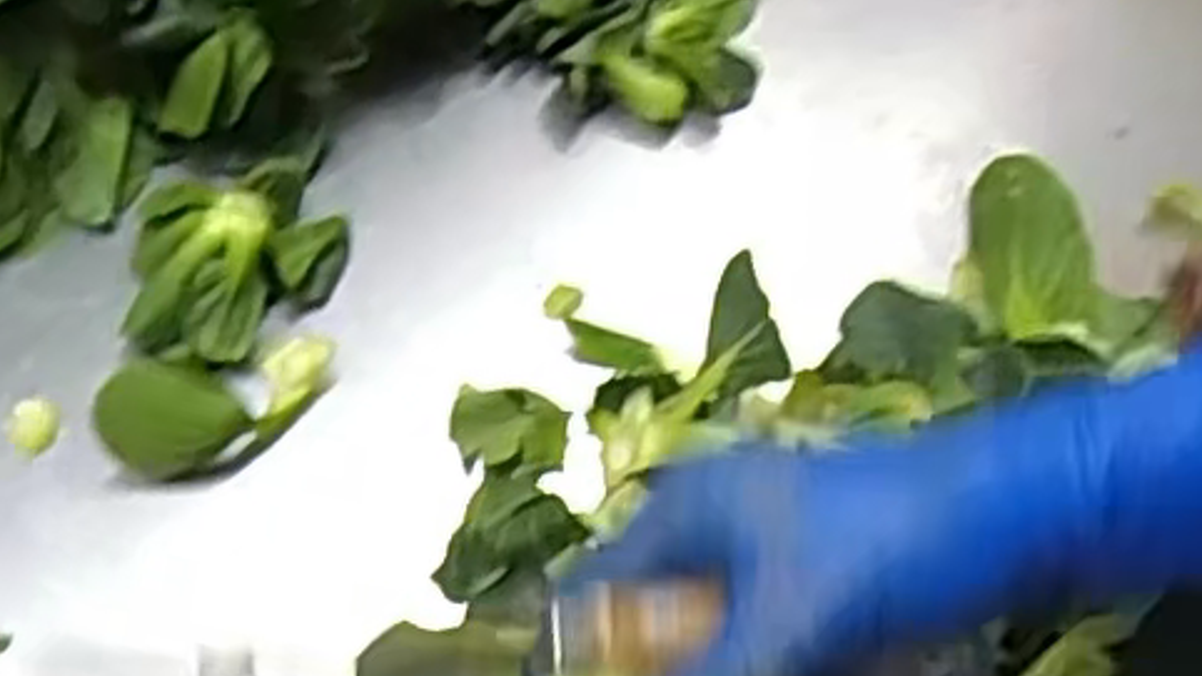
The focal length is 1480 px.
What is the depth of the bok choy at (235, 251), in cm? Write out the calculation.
Endpoints: (131, 260), (347, 260)
Actual size ≈ 7.8 cm
Size in pixels = 347 − 131 = 216 px
Distance = focal length × actual size / size in pixels = 1480 × 7.8 / 216 = 53.4 cm
